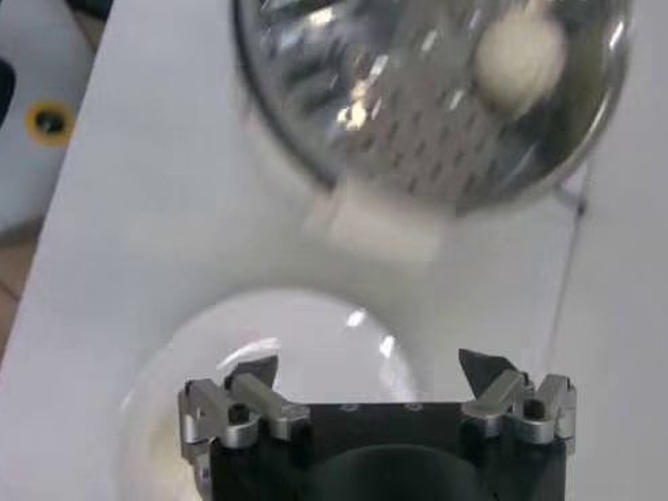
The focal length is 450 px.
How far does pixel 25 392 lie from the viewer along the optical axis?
0.414 m

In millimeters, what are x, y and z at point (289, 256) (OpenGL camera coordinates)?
(-47, -7, -481)

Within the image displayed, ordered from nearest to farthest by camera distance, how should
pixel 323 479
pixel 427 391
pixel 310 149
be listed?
pixel 323 479
pixel 310 149
pixel 427 391

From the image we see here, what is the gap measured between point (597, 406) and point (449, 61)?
1.603ft

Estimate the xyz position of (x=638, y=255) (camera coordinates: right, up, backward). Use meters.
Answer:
(0.421, -0.007, -0.599)

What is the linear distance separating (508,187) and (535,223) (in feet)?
0.811

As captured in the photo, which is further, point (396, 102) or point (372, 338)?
point (372, 338)

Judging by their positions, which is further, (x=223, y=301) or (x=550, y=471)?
(x=223, y=301)

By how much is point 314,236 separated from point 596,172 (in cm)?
39.6

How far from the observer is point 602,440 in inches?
22.66

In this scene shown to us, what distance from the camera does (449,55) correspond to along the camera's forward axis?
14.56 inches

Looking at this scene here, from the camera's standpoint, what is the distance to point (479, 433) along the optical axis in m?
0.147

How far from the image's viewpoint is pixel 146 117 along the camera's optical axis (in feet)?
1.474

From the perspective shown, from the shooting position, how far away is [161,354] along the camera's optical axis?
0.429m

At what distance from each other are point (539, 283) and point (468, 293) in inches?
4.07

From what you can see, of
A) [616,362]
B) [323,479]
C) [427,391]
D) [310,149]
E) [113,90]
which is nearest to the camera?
[323,479]

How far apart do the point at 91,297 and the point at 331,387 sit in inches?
10.03

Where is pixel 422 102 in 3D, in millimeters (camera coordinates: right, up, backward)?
(72, 120, -365)

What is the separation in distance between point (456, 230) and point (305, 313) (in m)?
0.208

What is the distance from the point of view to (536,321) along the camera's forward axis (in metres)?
0.558

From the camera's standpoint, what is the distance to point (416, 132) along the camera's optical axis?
364 millimetres

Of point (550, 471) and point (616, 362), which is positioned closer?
point (550, 471)

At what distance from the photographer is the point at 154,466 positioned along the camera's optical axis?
42.9 centimetres
